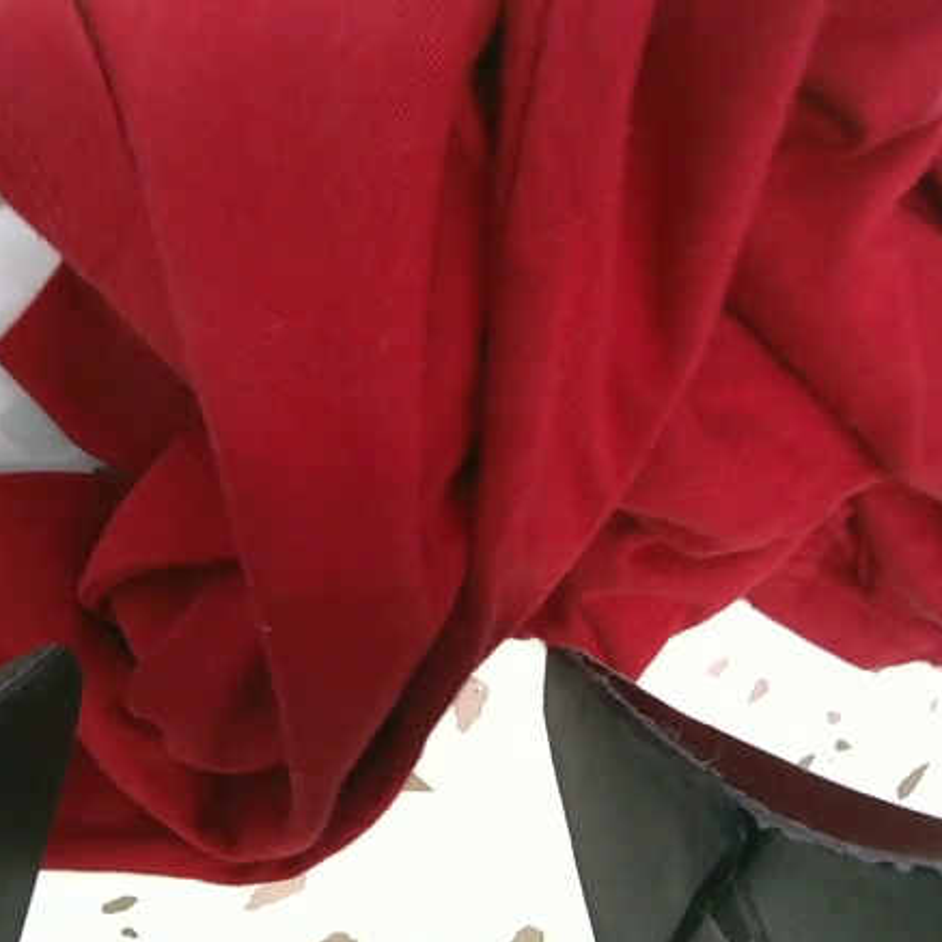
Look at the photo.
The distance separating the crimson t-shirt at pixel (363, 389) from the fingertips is 54 millimeters.
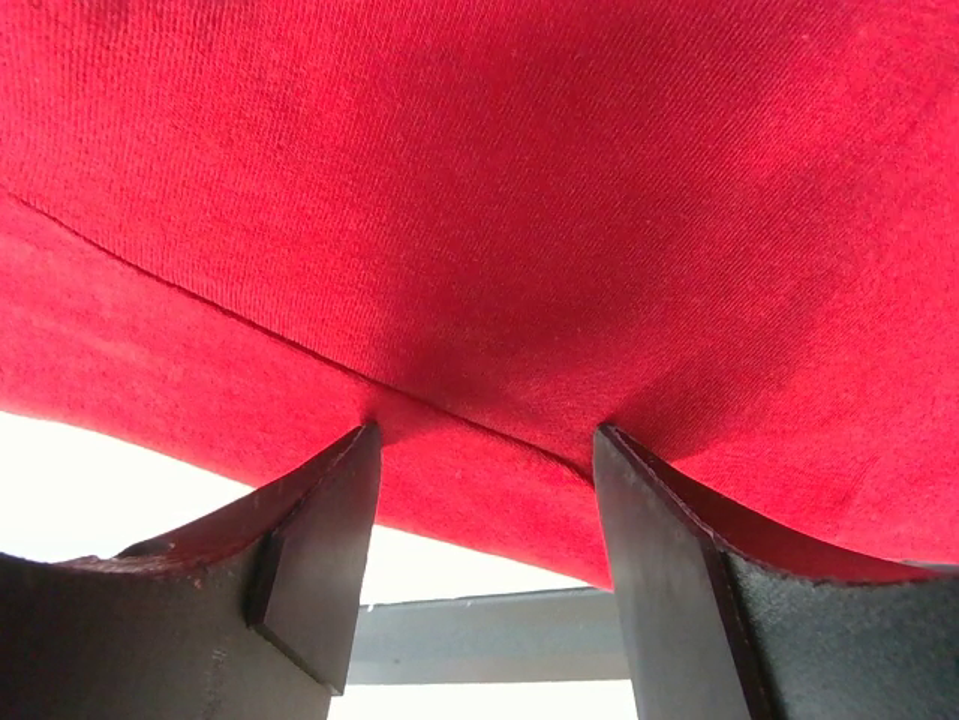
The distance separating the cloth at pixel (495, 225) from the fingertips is 62 millimeters.
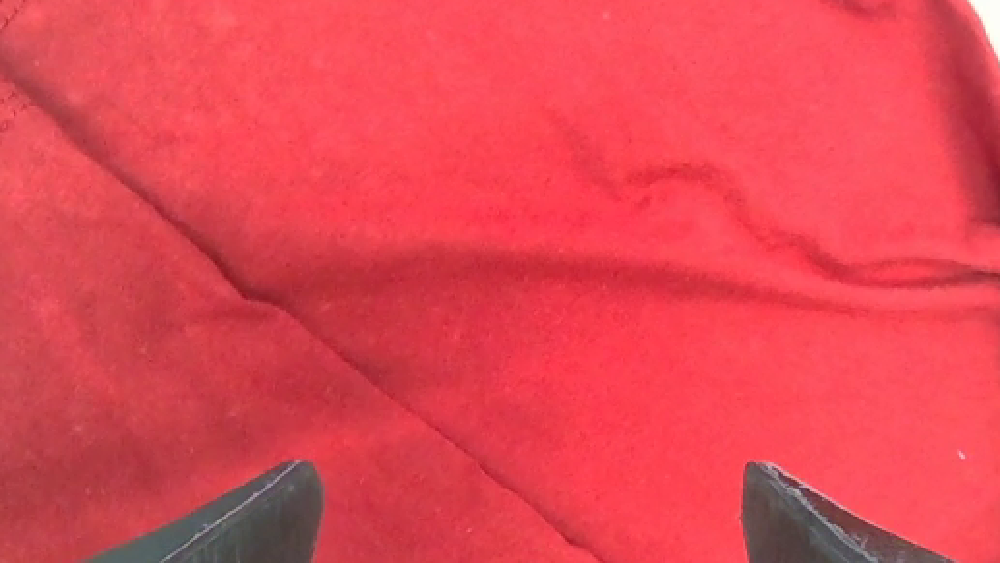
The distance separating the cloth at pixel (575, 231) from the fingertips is 110 millimeters.
